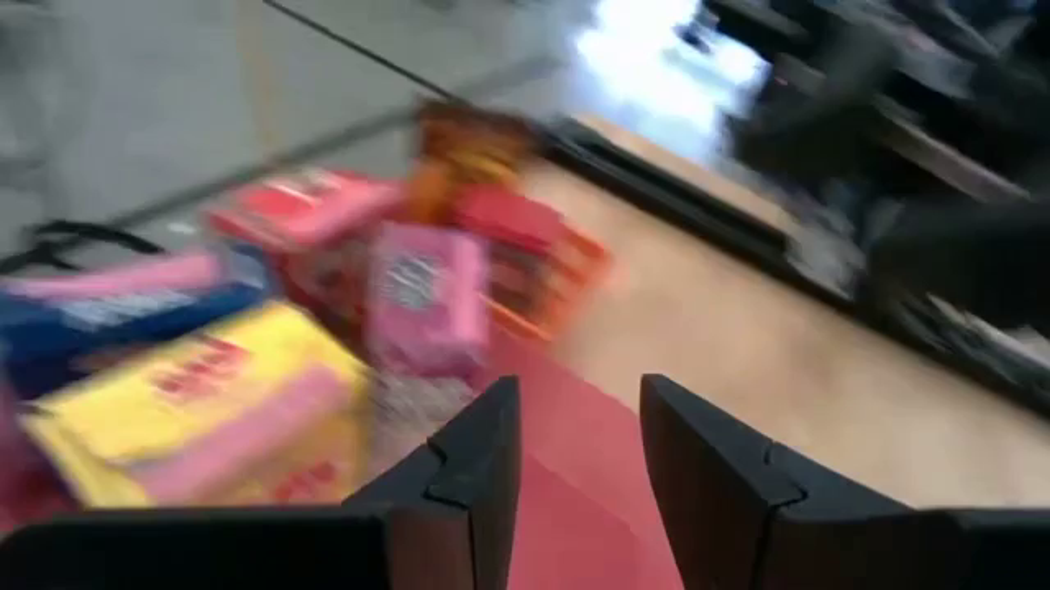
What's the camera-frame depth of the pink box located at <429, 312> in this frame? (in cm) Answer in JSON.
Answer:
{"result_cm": 18.8}
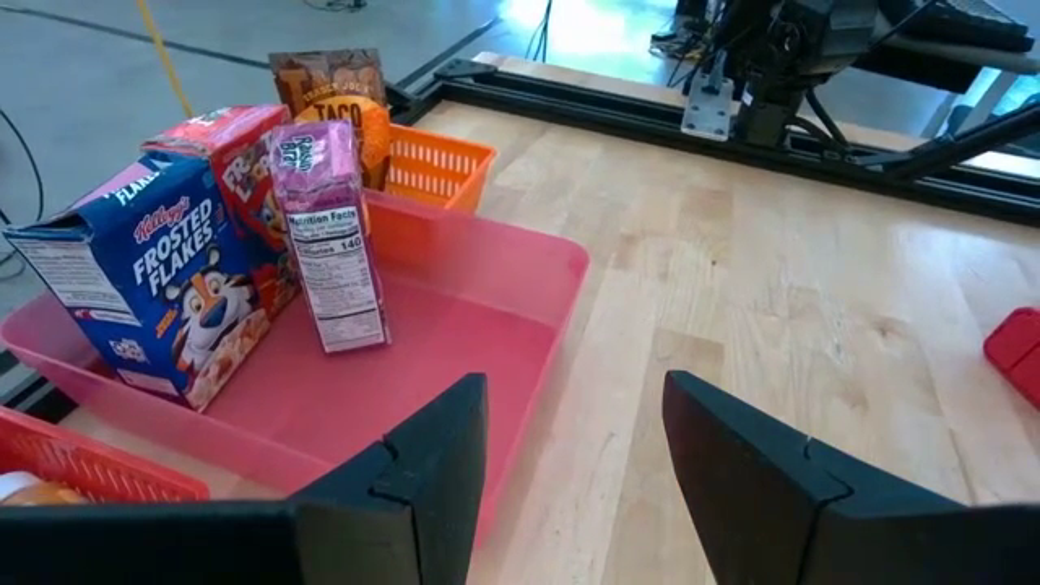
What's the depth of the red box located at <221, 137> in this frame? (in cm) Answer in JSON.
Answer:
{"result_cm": 27.4}
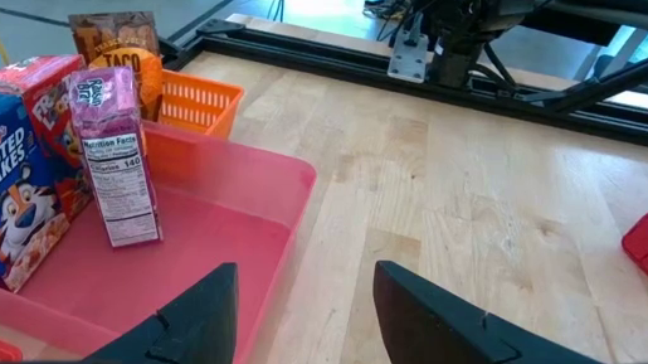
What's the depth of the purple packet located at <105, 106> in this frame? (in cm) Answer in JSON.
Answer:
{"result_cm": 25.5}
